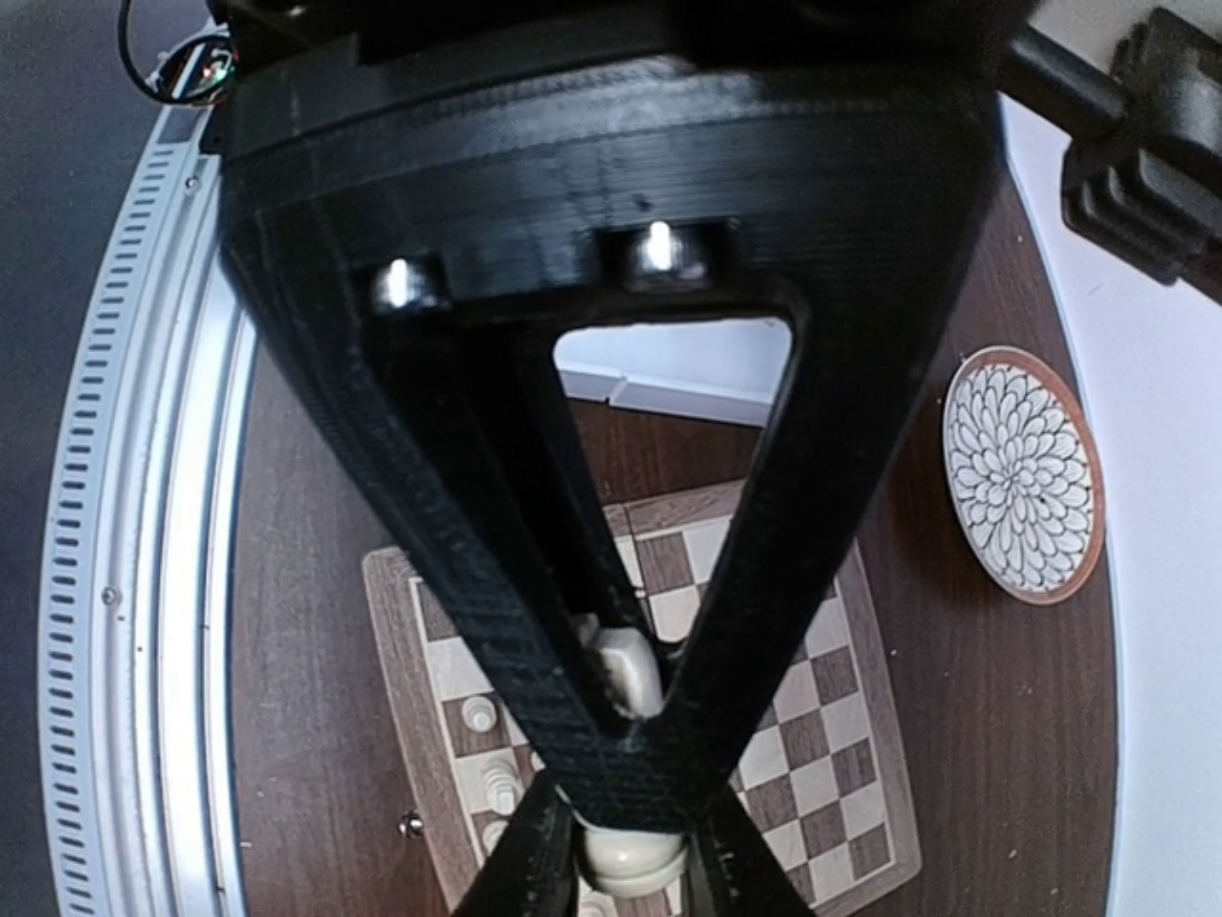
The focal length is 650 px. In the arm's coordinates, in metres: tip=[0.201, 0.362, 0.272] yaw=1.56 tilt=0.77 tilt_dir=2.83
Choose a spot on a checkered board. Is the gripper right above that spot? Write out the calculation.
Checkered board: pixel (821, 778)
Spot straight below the gripper: (631, 801)
Gap right in the picture ≈ 0.186 m
Gap up in the picture ≈ -0.055 m (as if seen from straight overhead; perspective puts the point's pixel above the landing spot)
Picture right, in the arm's axes = (cos(yaw), sin(yaw)) = (cos(1.56), sin(1.56)) = (0.011, 1.000)
Picture up, in the arm's axes = (-sin(yaw), cos(yaw)) = (-1.000, 0.011)
Move = gap right × picture right + gap up × picture up = 0.186 × (0.011, 1.000) + (-0.055) × (-1.000, 0.011) = (0.057, 0.185) m
New position = tip + move = (0.201, 0.362) + (0.057, 0.185) = (0.258, 0.547) m
Distance to move = √(0.057² + 0.185²) = 0.194 m
Lined up (within 0.02 m)? 0.194 ≥ 0.02, so no
